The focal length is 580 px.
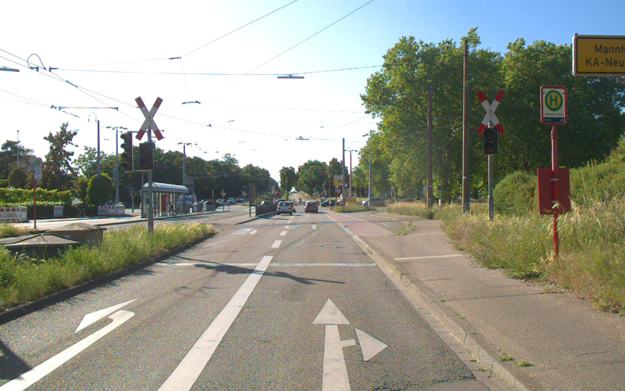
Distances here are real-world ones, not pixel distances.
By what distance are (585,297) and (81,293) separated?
7.51 metres

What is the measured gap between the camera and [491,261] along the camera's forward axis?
11332 millimetres

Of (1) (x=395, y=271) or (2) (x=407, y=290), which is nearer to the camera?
(2) (x=407, y=290)

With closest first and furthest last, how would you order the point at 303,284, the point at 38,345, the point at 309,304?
1. the point at 38,345
2. the point at 309,304
3. the point at 303,284

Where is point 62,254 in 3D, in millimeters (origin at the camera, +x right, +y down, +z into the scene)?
(-5222, 1164, 12169)

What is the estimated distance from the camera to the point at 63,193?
5936 cm

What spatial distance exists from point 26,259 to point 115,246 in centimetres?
189

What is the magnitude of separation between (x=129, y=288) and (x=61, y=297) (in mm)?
1284

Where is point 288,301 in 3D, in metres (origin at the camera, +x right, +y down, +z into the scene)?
(-0.36, 1.52, 8.65)

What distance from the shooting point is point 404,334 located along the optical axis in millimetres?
6578

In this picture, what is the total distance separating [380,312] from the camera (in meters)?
7.87

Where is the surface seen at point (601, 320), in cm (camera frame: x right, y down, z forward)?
(319, 131, 626)

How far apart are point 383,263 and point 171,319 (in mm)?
7270

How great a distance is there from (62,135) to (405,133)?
1582 inches

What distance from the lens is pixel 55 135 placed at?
6986cm

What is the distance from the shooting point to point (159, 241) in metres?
15.8

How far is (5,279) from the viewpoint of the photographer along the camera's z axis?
8586 millimetres

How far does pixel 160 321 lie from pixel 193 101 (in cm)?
1865

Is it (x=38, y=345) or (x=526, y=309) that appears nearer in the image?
(x=38, y=345)

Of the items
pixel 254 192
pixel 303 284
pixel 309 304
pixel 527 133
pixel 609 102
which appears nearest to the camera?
pixel 309 304

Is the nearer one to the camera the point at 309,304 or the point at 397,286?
the point at 309,304

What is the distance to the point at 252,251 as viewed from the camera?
1688cm

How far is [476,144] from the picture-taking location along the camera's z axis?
5427cm
